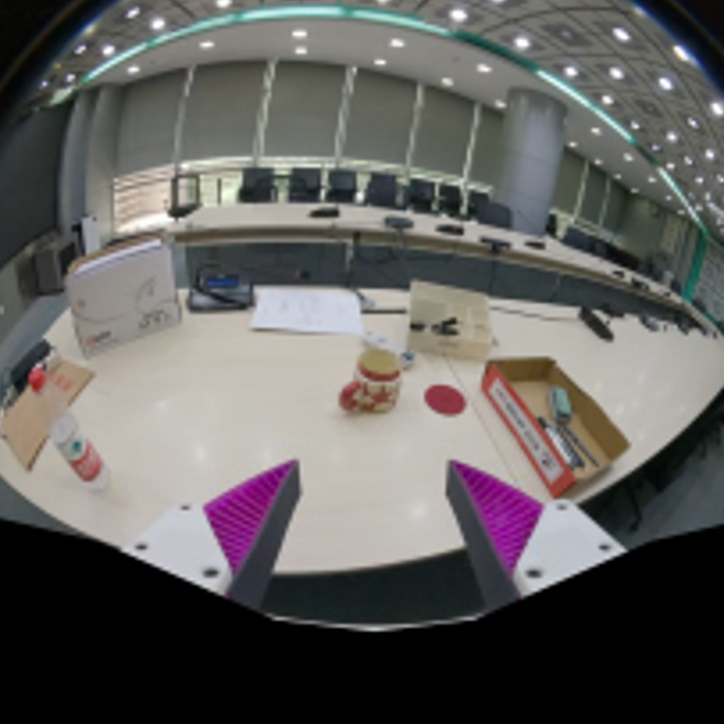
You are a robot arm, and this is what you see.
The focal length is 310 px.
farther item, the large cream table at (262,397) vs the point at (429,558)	The large cream table at (262,397).
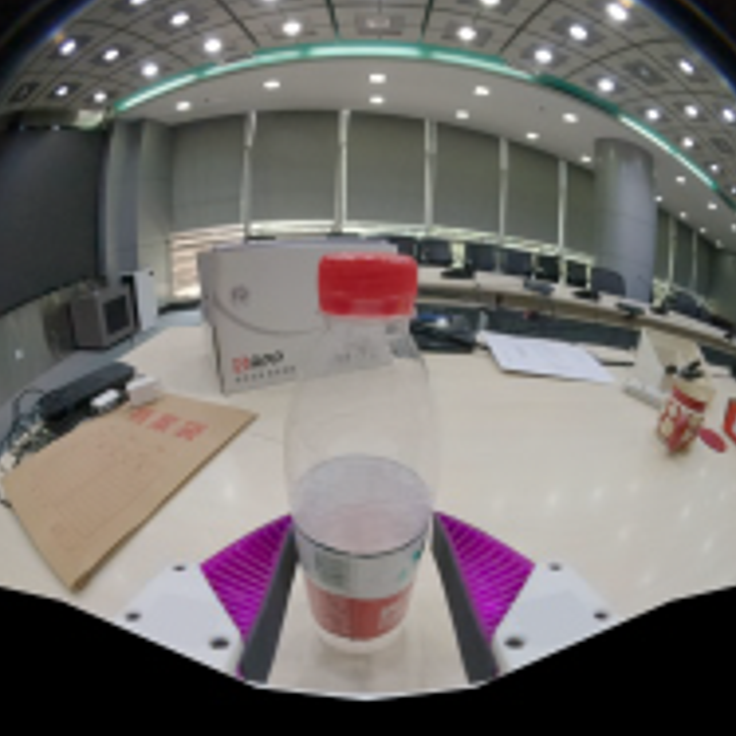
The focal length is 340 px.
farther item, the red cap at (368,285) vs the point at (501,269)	The point at (501,269).
